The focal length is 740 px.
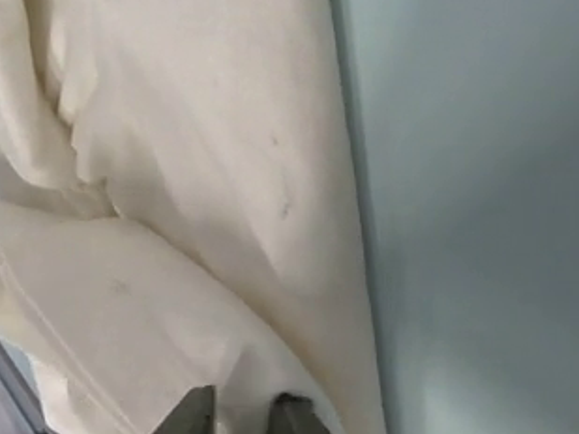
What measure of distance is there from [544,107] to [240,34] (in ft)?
0.226

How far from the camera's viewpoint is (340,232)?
0.562 feet

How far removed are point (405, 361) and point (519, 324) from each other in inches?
1.66

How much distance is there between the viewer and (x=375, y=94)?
15.5 cm

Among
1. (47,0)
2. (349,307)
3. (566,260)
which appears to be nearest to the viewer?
(566,260)

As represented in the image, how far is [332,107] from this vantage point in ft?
0.521

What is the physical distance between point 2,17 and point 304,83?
12.6cm

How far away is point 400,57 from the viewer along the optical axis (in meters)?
0.146

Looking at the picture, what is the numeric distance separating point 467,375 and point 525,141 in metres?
0.062

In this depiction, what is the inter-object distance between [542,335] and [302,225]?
0.059 meters

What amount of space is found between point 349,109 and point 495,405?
0.247 ft

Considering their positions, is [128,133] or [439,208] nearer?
[439,208]

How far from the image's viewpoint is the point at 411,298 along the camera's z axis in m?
0.173

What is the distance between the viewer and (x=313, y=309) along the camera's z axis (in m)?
0.175

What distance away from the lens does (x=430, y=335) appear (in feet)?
0.569

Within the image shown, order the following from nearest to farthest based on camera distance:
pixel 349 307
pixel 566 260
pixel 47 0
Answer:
pixel 566 260, pixel 349 307, pixel 47 0

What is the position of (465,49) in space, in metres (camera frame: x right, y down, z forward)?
(0.031, -0.030, 0.134)

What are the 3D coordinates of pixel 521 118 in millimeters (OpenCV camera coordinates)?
(40, -17, 131)

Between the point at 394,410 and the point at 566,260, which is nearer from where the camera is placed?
the point at 566,260

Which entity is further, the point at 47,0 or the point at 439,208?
the point at 47,0

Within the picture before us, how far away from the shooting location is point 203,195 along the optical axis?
19.9 centimetres

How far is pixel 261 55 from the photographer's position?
0.161 metres

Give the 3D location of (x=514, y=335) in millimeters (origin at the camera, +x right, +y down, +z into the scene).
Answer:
(46, 25, 153)
